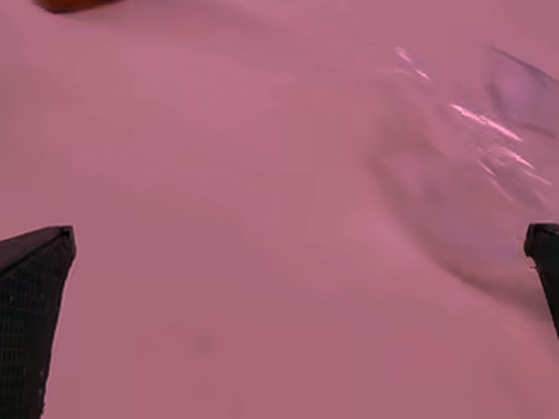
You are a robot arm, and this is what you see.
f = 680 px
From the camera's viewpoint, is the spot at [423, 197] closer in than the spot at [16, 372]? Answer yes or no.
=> No
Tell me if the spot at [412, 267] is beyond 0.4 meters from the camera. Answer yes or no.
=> No
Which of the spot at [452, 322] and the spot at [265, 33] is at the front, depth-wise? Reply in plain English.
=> The spot at [452, 322] is the nearer one.
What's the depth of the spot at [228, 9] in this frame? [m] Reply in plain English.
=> I'd estimate 0.433 meters.
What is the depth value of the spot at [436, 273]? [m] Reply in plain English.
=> Roughly 0.254 meters.
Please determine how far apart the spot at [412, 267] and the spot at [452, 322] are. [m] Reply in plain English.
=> I'd say 0.027 meters.
